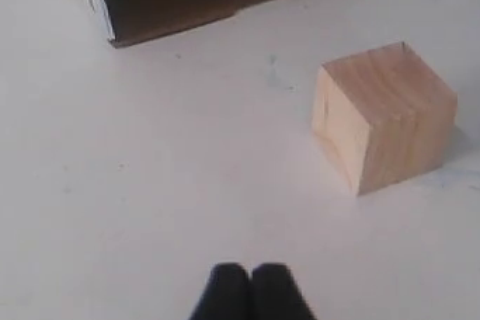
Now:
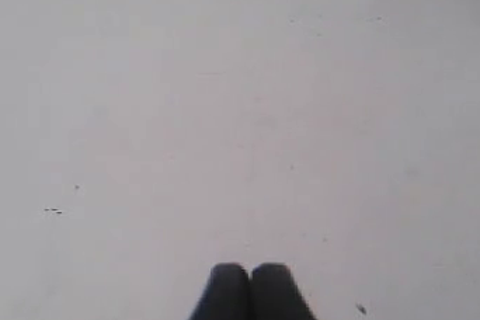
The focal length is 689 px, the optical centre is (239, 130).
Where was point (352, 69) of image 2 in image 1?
[99, 227]
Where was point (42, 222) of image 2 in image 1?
out of view
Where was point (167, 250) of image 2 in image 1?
out of view
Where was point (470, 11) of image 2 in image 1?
[201, 151]
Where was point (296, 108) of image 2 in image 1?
[47, 280]
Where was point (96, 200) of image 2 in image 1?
out of view
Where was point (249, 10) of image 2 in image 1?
out of view
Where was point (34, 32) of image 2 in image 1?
out of view
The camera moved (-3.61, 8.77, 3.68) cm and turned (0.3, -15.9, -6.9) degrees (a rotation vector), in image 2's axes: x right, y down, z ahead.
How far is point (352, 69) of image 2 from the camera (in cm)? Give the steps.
In image 1: (99, 227)
Lens distortion: small
Corrected for the turn = (99, 227) rotated by (-0.3, 15.9, 6.9) degrees = (281, 223)
Shift in y = 223 - 69 = 154 px
Pixels from centre = 223 - 130 = 93 px
Depth = (focal length * move down - pixels from centre * move ahead) / shift = (689 * 8.77 - 93 * 3.68) / 154 = (6042.53 - 342.24) / 154 = 5700.29 / 154 = 37.0 cm
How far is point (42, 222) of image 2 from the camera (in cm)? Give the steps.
In image 1: out of view, so can't triangulate
Depth ~ 31.6 cm
